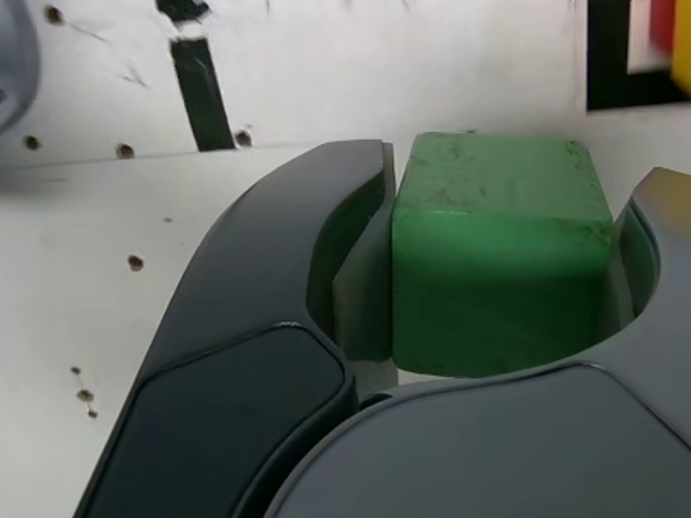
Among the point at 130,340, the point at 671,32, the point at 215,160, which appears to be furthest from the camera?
the point at 130,340

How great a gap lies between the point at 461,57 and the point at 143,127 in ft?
0.524

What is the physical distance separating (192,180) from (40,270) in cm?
11.8

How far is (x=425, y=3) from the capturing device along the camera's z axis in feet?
0.822

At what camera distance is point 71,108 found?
0.988 feet

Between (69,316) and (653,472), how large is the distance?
369 millimetres

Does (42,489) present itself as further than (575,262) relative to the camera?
Yes

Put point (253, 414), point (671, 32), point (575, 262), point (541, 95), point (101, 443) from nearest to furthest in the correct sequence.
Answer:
point (253, 414)
point (575, 262)
point (671, 32)
point (541, 95)
point (101, 443)

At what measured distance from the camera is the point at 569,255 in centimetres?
9.7

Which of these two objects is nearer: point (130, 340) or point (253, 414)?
point (253, 414)

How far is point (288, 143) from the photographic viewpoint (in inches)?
11.50

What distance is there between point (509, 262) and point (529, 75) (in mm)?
187

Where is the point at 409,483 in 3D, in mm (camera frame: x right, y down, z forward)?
(6, 21, 58)

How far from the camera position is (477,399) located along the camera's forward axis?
0.064 meters

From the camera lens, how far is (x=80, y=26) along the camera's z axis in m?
0.280

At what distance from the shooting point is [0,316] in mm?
379

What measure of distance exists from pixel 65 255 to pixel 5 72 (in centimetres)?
10.7

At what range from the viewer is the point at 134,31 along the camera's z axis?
27.7cm

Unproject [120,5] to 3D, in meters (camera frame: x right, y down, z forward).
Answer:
(-0.103, -0.116, 0.272)

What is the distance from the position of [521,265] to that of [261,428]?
5.3cm

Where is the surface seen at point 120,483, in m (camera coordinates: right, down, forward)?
(-0.023, 0.023, 0.064)

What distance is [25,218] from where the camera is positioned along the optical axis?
33.9 cm
